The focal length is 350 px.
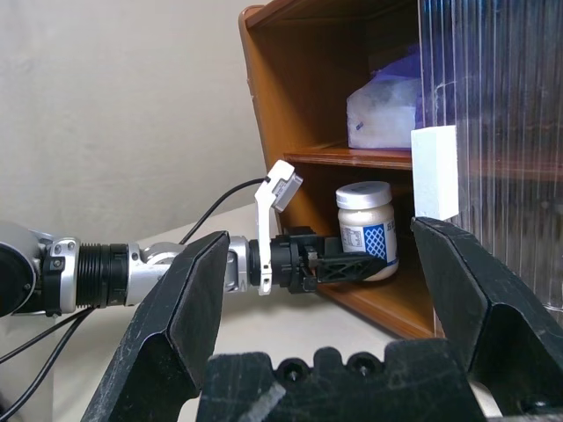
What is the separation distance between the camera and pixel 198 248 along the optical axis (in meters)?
0.096

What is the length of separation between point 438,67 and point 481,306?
7.19 inches

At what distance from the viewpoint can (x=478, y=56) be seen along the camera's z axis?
0.189 meters

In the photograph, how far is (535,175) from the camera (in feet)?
0.587

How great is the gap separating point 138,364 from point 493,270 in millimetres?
74

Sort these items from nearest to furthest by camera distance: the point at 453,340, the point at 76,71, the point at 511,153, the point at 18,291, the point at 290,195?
1. the point at 453,340
2. the point at 511,153
3. the point at 18,291
4. the point at 290,195
5. the point at 76,71

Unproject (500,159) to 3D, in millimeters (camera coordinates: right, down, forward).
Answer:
(122, -28, 191)

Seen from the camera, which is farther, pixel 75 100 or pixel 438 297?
pixel 75 100

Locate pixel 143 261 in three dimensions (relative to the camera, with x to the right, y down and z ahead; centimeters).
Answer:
(-11.3, 4.3, 29.2)

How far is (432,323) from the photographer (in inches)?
10.93

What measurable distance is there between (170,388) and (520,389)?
2.66 inches

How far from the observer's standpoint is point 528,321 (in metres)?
0.062

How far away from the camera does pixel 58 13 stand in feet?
2.442

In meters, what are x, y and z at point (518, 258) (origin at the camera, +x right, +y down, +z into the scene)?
(0.134, 0.027, 0.193)

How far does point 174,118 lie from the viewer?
2.984ft

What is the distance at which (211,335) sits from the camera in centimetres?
8.8

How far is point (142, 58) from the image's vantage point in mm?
838

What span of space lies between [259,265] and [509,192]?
0.198m

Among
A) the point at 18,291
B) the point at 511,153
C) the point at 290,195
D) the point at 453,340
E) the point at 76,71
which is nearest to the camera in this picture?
the point at 453,340

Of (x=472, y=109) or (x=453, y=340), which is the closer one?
(x=453, y=340)

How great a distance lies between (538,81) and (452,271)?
0.146 meters

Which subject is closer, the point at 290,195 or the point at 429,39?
the point at 429,39

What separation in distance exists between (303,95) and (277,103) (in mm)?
37
